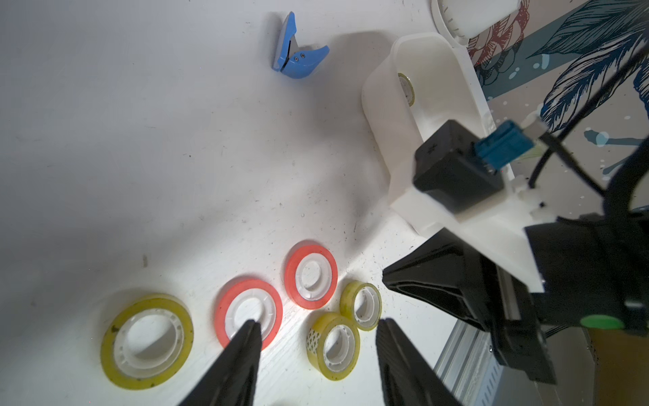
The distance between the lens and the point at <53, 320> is 0.13 meters.
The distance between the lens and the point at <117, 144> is 0.16 meters.
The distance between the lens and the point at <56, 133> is 0.14 meters.
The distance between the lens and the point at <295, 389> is 0.20 meters.
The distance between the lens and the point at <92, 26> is 0.16 meters.
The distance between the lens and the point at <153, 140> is 0.17 meters.
